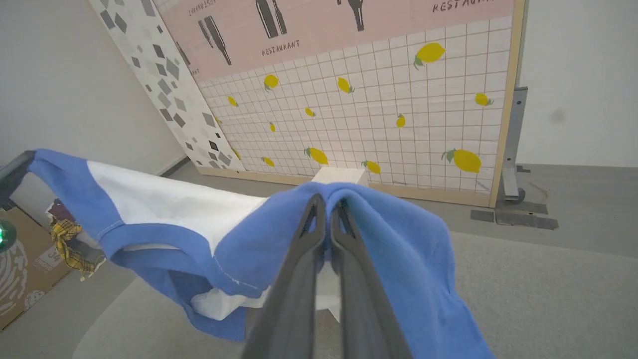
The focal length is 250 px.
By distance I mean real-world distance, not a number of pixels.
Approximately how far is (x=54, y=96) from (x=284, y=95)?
55.56 inches

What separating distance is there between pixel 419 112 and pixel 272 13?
58.1 cm

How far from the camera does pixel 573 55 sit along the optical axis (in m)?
0.652

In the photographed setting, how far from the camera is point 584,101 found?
27.62 inches

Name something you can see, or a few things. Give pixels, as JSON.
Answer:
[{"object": "blue cloth", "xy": [398, 249]}]

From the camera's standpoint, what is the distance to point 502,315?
12.17 inches

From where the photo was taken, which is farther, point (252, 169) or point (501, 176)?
point (252, 169)

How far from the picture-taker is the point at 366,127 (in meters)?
0.909

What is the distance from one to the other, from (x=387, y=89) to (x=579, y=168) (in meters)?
0.721

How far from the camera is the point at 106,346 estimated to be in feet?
1.502

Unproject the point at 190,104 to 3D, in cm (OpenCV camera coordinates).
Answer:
(-70.2, -40.5, 132.9)

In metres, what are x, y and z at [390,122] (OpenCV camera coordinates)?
(0.246, -0.196, 0.849)

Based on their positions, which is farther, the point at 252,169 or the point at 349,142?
the point at 252,169

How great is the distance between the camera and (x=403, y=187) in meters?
1.004

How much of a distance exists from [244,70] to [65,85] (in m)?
1.213

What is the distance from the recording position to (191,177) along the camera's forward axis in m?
1.823

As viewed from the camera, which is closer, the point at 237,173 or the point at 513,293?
the point at 513,293

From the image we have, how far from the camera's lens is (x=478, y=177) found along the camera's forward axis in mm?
822
